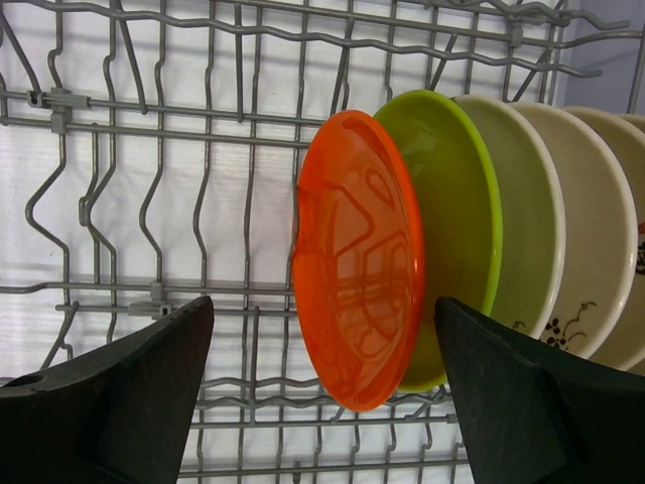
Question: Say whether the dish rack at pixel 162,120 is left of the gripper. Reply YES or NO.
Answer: YES

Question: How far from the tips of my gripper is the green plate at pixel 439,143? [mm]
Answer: ~87 mm

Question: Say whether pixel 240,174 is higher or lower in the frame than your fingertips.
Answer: higher

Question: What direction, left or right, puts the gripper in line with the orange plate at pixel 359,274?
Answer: right

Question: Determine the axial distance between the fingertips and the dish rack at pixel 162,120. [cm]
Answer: ~14.3 cm

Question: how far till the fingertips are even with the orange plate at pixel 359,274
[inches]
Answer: ~1.4 in

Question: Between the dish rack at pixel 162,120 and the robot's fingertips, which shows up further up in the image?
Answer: the dish rack at pixel 162,120

